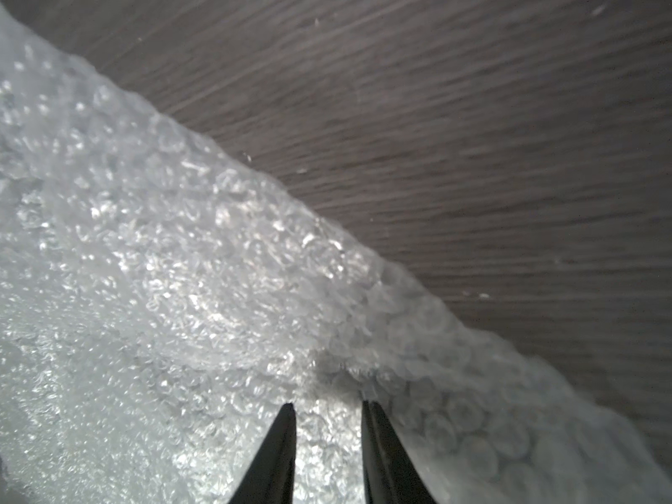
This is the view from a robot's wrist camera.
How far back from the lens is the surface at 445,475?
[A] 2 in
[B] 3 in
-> B
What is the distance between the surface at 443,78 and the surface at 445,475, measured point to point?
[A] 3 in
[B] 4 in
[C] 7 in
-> B
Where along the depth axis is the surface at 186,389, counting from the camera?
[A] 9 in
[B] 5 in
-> B
